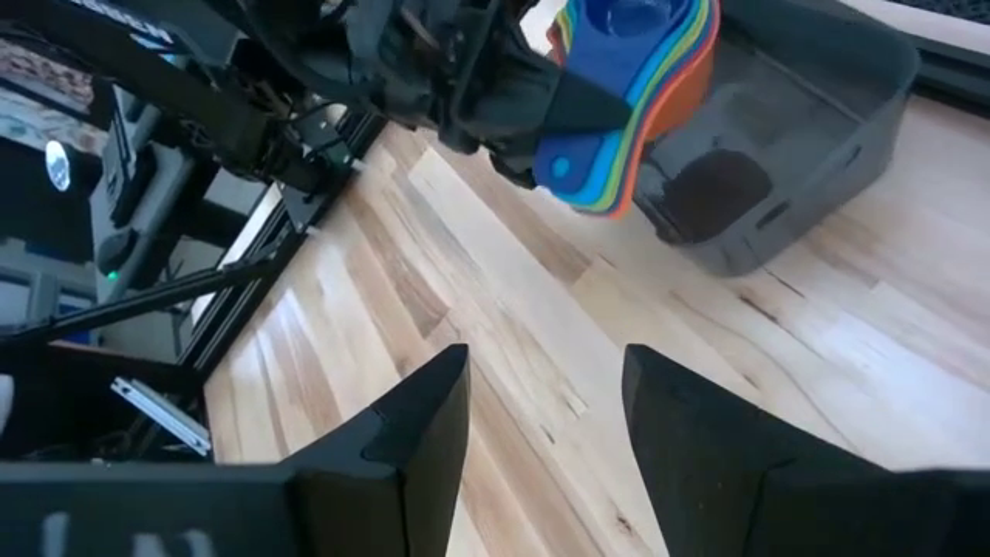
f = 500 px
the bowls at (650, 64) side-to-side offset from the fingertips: right: 5.9 cm
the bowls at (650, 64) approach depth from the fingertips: 16.0 cm
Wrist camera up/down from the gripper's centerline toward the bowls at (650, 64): up
